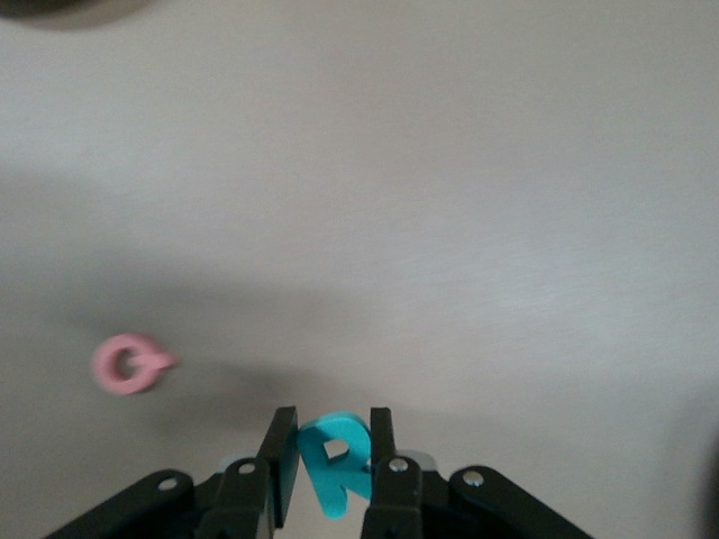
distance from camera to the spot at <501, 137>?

~26cm

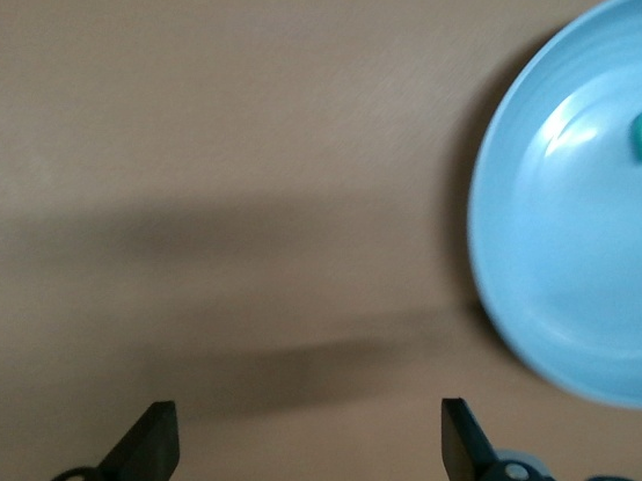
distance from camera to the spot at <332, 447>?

~24cm

